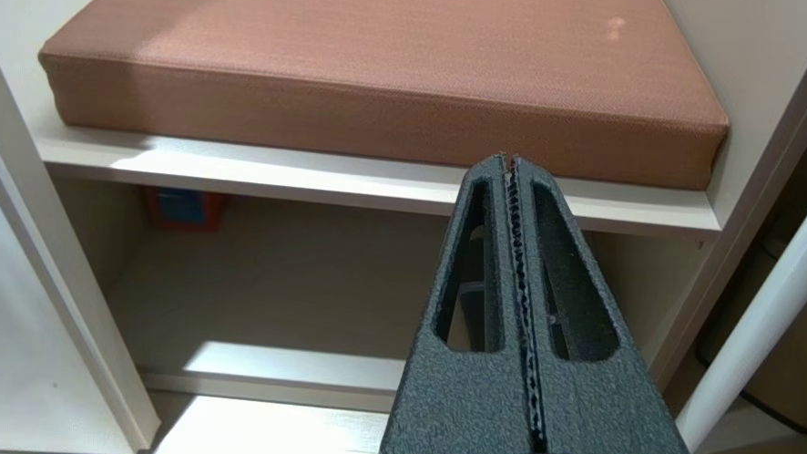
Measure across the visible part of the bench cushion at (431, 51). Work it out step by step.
Physical size ≈ 66.2 cm
Edge pixels: (75, 14), (707, 80)
Size in pixels = √((707 − 75)² + (80 − 14)²) = 635 px
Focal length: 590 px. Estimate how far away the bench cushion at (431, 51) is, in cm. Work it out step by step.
Distance from the camera = focal length × physical size / size in pixels = 590 × 66.2 / 635 = 61.5 cm
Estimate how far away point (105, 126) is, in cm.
60.5
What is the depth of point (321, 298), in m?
0.906
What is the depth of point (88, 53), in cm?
55.6
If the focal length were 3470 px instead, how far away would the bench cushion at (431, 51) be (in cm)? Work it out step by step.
Distance from the camera = focal length × physical size / size in pixels = 3470 × 66.2 / 635 = 361.8 cm
